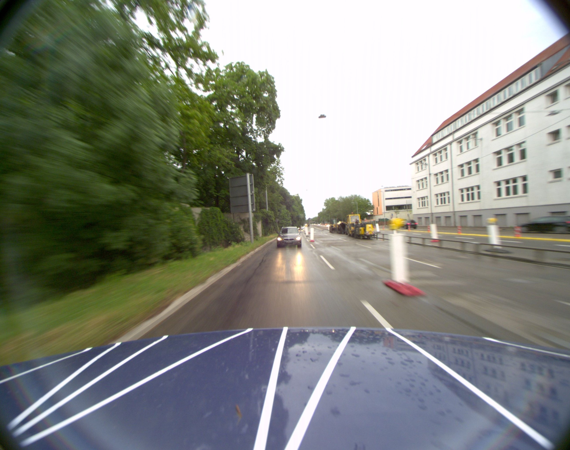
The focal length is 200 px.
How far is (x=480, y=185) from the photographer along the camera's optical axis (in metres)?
27.8

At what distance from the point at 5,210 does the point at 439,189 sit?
4691 cm

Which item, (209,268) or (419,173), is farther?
(419,173)

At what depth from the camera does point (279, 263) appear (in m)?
8.90

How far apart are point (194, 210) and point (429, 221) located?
43032 millimetres

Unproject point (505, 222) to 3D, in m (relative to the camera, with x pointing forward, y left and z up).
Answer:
(24.75, -27.17, 0.60)

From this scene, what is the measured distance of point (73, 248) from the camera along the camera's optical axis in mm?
6719

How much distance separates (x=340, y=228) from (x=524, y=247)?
2123cm

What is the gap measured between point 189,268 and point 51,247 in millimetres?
3446

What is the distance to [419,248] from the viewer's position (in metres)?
12.8

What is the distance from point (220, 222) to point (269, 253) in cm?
772

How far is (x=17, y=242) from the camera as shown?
5066 mm

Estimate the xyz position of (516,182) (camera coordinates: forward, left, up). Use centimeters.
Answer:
(2411, -2776, 542)

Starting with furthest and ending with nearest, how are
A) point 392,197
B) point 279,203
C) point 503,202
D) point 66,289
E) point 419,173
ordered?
point 392,197
point 279,203
point 419,173
point 503,202
point 66,289

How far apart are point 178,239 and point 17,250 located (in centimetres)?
401

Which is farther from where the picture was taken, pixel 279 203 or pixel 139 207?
pixel 279 203

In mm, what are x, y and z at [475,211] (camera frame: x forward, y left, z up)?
(28752, -27191, 2208)

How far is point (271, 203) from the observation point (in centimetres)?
4801

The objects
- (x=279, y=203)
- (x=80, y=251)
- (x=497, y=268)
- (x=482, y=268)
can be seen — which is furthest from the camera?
(x=279, y=203)

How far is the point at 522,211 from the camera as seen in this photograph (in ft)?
74.3

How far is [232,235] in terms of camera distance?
61.7 ft

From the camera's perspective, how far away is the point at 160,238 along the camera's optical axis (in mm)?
5986
